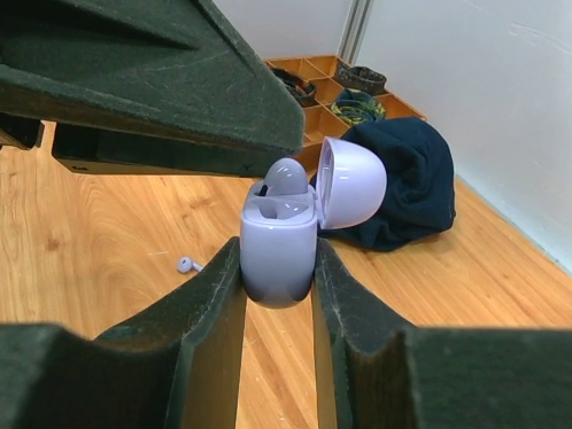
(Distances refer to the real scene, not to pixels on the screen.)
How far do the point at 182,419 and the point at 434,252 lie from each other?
0.55 m

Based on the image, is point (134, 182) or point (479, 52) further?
point (479, 52)

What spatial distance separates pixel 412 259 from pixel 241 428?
0.969 feet

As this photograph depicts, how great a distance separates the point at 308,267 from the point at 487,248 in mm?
557

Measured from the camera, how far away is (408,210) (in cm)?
52.4

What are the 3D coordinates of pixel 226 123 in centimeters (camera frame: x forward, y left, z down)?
(11.2, 1.5, -2.3)

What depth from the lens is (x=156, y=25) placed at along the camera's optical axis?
109 millimetres

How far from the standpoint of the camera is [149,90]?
0.11 metres

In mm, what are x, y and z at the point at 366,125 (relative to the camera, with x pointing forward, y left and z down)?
(566, -104, -115)

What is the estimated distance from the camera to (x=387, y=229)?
1.769ft

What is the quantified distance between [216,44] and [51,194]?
47.8 centimetres

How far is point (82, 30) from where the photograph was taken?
0.344ft

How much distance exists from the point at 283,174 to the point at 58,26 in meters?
0.07

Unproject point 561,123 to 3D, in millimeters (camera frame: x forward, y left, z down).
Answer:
(593, -379, -126)

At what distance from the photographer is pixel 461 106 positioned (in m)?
0.73

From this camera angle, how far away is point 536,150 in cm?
63.1

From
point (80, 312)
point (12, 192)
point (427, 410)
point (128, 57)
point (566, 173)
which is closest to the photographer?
point (427, 410)

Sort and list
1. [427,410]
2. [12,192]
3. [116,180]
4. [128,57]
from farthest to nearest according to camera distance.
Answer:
1. [116,180]
2. [12,192]
3. [128,57]
4. [427,410]

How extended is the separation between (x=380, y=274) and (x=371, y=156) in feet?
1.39

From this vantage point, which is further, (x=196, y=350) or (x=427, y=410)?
(x=196, y=350)

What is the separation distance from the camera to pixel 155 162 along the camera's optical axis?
0.480 ft

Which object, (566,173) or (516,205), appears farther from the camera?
(516,205)

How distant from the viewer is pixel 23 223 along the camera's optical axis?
0.48 meters
